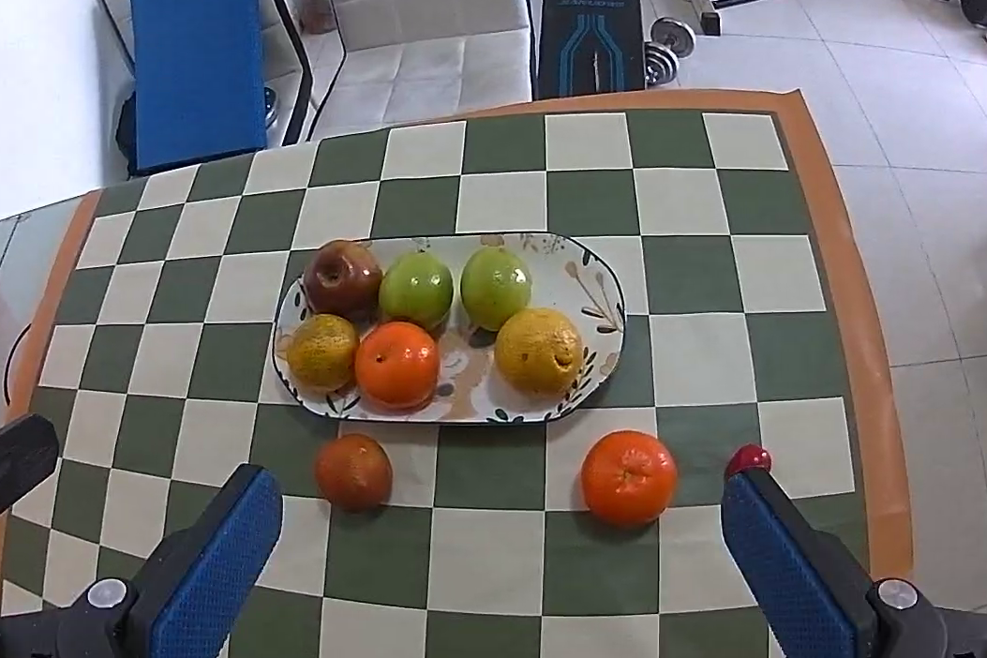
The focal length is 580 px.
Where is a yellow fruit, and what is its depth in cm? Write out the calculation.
Position in the image: (537, 352)
Endpoints: (495, 345), (582, 355)
Apparent span = √((582 - 495)² + (355 - 345)²) = 88 px
True span ≈ 5.7 cm
Depth = focal length × true span / apparent span = 580 × 5.7 / 88 = 37.6 cm
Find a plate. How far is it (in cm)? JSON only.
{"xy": [574, 280], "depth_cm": 44.7}
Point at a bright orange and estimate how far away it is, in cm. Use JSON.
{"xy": [631, 475], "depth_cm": 34.2}
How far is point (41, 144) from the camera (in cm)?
81.1
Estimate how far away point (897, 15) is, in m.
1.654
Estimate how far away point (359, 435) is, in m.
0.391
